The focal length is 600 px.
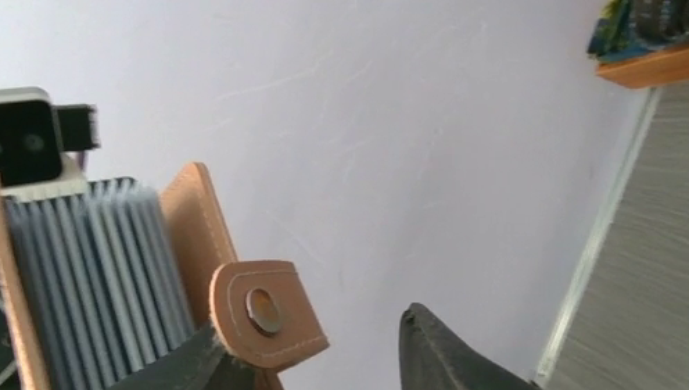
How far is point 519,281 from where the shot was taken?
67.9cm

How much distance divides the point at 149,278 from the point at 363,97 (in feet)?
1.611

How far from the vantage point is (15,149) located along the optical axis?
0.276 metres

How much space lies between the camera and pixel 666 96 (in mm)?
575

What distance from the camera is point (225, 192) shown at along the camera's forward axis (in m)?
0.607

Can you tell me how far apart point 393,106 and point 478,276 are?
0.213 m

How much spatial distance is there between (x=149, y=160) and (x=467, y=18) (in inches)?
13.77

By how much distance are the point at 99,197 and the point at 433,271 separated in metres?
0.539

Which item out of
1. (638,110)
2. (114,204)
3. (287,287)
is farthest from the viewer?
(638,110)

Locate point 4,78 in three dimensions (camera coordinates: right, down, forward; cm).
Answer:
(-31.5, -10.8, 55.9)

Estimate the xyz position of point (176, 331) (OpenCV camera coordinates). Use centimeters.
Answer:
(-4.1, 3.4, 14.5)

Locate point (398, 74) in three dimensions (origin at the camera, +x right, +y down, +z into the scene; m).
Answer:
(0.055, -0.121, 0.622)

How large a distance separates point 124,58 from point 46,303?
485 millimetres

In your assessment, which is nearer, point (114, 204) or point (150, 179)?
point (114, 204)

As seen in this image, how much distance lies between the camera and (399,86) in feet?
2.045

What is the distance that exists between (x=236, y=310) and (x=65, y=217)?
5.5 centimetres

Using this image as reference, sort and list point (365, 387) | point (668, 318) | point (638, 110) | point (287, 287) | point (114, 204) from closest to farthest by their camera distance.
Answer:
point (287, 287)
point (114, 204)
point (668, 318)
point (638, 110)
point (365, 387)

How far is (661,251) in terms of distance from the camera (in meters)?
0.512

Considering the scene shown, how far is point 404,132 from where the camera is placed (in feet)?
2.072

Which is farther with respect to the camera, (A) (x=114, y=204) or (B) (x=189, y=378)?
(A) (x=114, y=204)

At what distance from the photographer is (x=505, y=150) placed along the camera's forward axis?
65.3 cm

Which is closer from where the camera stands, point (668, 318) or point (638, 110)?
point (668, 318)

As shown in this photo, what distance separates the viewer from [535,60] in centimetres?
64.4
